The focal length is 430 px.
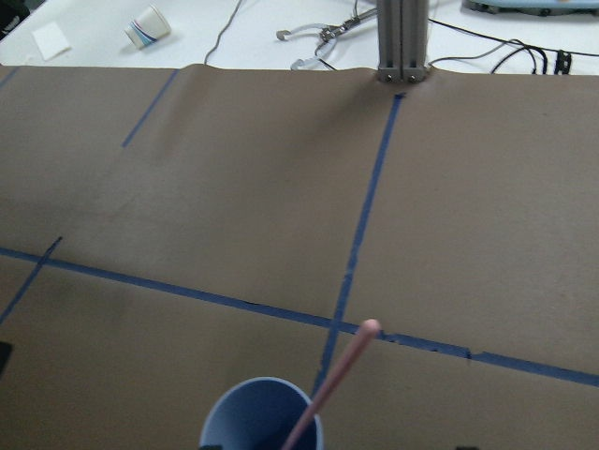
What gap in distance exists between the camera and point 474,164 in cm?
51.2

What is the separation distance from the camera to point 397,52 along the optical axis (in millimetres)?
586

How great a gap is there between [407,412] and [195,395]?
20.1cm

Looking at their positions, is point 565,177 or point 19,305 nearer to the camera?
point 565,177

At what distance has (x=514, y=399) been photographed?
363 mm

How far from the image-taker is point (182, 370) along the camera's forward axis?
439 mm

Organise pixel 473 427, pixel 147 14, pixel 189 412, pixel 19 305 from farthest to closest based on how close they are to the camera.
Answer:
pixel 147 14 > pixel 19 305 > pixel 189 412 > pixel 473 427

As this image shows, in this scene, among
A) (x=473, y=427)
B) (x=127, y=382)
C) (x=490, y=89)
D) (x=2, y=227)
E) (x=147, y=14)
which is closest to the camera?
(x=473, y=427)

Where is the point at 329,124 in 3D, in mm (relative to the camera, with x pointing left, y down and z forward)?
(-41, -138, 604)

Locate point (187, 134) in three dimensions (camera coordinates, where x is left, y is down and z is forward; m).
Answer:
(0.171, -0.135, 0.656)

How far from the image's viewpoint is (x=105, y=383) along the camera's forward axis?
0.447 metres

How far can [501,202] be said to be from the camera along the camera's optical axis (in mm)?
475

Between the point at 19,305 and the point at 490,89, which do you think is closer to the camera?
the point at 19,305

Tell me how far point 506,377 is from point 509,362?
1.4 centimetres

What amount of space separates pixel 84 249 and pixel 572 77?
673 millimetres

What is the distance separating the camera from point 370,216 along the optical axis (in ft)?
1.642

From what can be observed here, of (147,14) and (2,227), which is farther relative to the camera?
(147,14)

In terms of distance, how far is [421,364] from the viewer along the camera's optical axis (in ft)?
1.295

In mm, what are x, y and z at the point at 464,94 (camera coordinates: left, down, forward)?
(-221, -174, 584)

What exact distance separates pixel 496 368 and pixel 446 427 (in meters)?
0.068

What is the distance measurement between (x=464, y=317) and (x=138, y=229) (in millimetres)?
405

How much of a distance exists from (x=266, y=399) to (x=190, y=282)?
0.208 m

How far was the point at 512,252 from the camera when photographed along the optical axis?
0.438 meters
